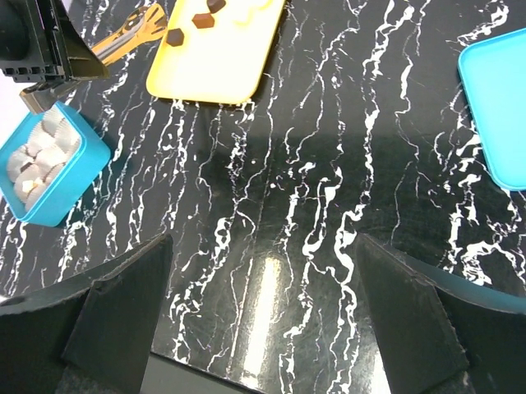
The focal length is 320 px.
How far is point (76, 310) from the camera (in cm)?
7.6
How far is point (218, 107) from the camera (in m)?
0.513
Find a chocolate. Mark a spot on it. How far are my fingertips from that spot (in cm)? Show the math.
Where the fingertips would meet: pixel (262, 242), depth ≈ 14.9 cm
Chocolate: pixel (203, 20), depth ≈ 55.3 cm
Forward = object depth - fingertip depth = 55.3 - 14.9 = 40.4 cm
Right of the fingertips ≈ -10.7 cm
Down from the fingertips ≈ -33.1 cm
Total distance = √(forward² + right² + down²) = √(40.4² + (-10.7)² + (-33.1)²) = 53.3 cm
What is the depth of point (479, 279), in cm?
33.2
